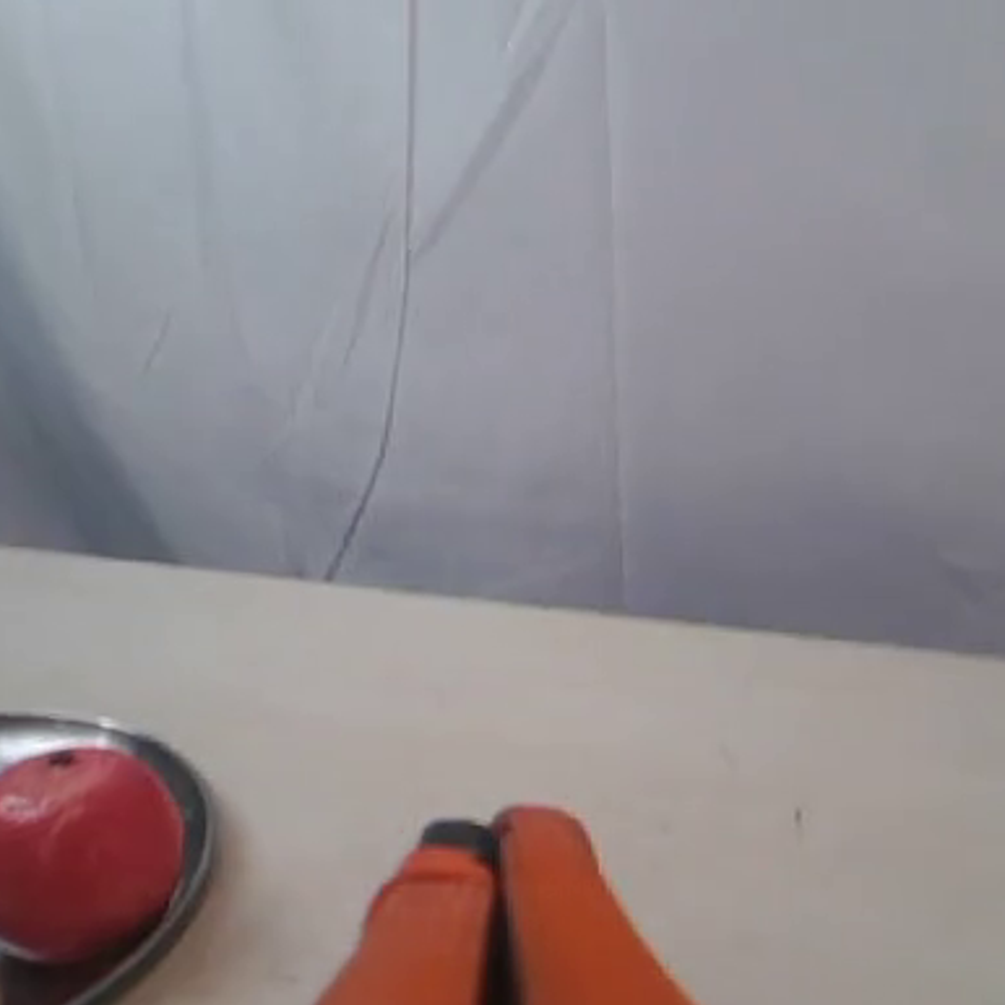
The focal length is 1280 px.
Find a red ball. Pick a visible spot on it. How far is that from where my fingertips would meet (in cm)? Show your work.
Where the fingertips would meet: at (498, 911), depth: about 12.0 cm
Red ball: at (71, 852), depth: about 45.9 cm
Forward = object depth - fingertip depth = 45.9 - 12.0 = 33.9 cm
Right of the fingertips: about -15.3 cm
Down from the fingertips: about 6.9 cm
Total distance = sqrt(forward^2 + right^2 + down^2) = sqrt(33.9^2 + (-15.3)^2 + 6.9^2) = 37.8 cm
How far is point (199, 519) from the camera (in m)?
1.033
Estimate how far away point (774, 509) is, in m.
0.830
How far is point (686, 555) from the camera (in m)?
0.867
